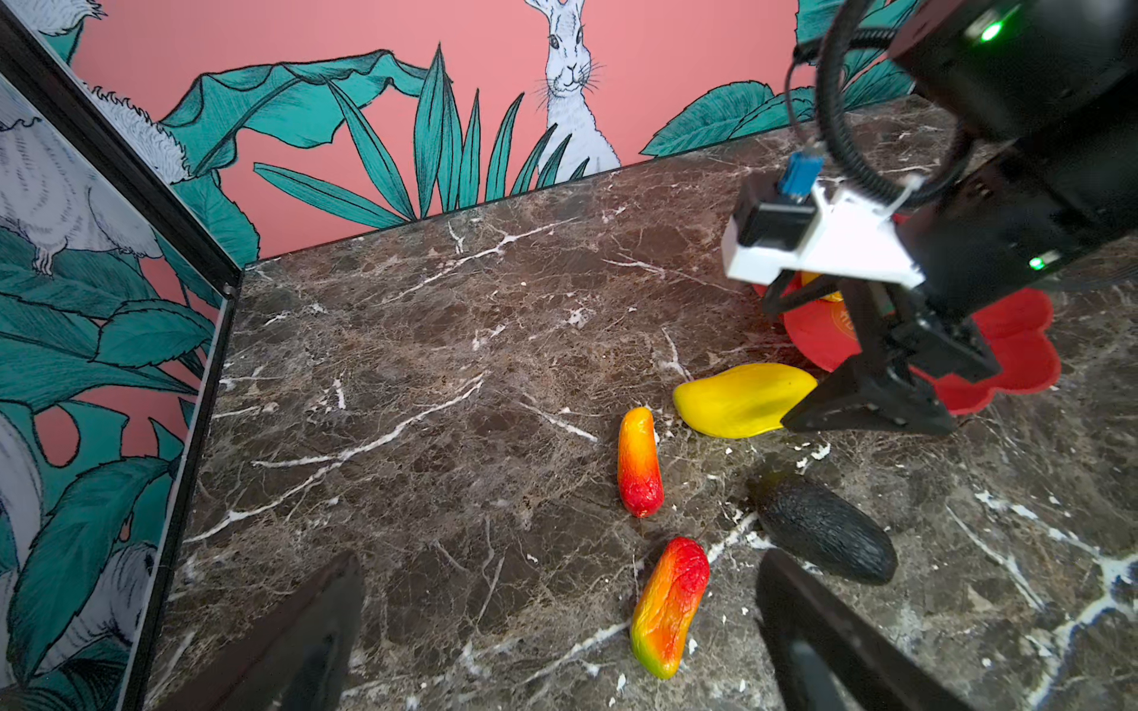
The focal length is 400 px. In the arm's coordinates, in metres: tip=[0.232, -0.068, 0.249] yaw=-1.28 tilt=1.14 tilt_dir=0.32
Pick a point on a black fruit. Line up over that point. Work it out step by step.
Black fruit: at (812, 522)
Spot straight below the gripper: (580, 648)
Offset right in the picture: about 0.165 m
Offset up in the picture: about 0.062 m
Picture right, in the arm's axes = (cos(yaw), sin(yaw)) = (cos(-1.28), sin(-1.28)) = (0.287, -0.958)
Picture up, in the arm's axes = (-sin(yaw), cos(yaw)) = (0.958, 0.287)
Move = offset right * picture right + offset up * picture up = 0.165 * (0.287, -0.958) + 0.062 * (0.958, 0.287) = (0.107, -0.140) m
Target = tip + move = (0.232, -0.068) + (0.107, -0.140) = (0.339, -0.208) m
Distance to move = sqrt(0.107^2 + (-0.140)^2) = 0.176 m
Lined up to begin with (within 0.02 m)? 0.176 >= 0.02, so no
